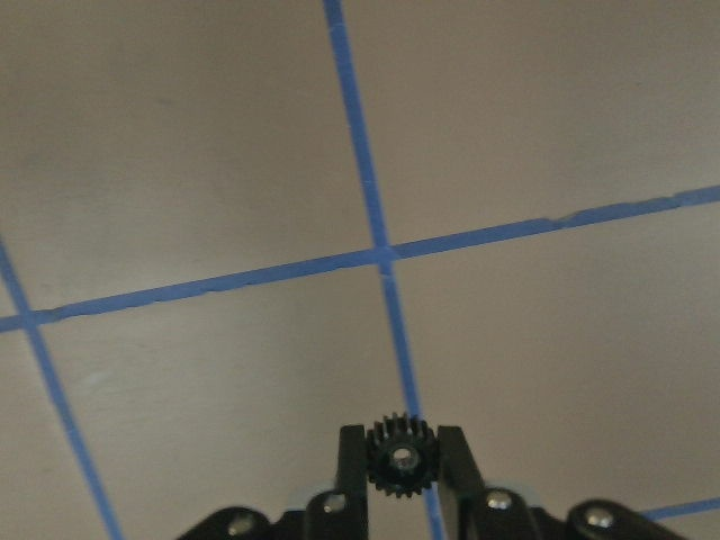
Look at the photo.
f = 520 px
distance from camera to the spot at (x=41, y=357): 14 in
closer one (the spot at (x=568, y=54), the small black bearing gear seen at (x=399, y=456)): the small black bearing gear seen at (x=399, y=456)
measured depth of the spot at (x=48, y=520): 15 in
